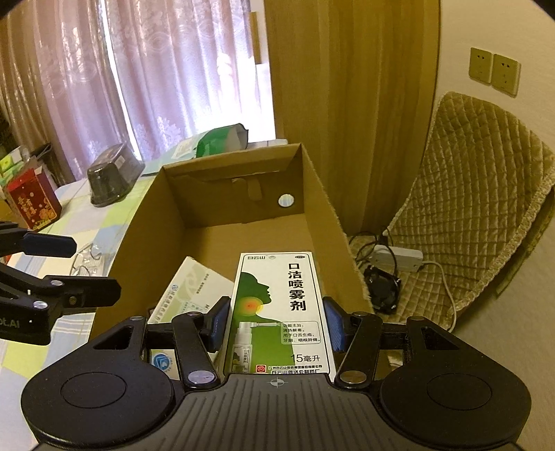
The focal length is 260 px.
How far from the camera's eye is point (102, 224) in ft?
1.560

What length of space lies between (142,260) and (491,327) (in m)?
0.794

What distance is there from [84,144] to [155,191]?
1.560m

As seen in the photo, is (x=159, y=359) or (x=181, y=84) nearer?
(x=159, y=359)

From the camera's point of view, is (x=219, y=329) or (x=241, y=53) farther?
(x=241, y=53)

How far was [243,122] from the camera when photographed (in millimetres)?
1386

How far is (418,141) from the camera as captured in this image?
28.22 inches

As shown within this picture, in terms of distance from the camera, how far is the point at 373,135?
2.282ft

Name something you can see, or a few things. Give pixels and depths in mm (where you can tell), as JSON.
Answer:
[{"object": "quilted chair", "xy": [485, 194], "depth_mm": 429}, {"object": "dark plastic tub", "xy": [111, 173], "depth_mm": 510}, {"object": "red carton", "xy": [33, 201]}, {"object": "power strip", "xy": [399, 256], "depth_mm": 692}, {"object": "green bag", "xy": [222, 138], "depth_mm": 542}, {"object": "open cardboard carton", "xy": [236, 187], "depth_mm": 382}]

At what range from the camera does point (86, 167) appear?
1.366 metres

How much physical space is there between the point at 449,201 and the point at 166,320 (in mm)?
675

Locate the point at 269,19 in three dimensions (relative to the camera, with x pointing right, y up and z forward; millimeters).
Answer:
(-21, 524, 449)

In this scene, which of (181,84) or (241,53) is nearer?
(241,53)

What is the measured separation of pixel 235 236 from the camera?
1.349ft

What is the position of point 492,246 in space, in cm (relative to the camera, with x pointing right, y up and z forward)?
(45.6, -1.3, 41.0)

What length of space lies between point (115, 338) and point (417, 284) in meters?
0.771

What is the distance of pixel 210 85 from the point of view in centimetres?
122.6

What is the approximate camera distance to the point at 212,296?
0.239 m
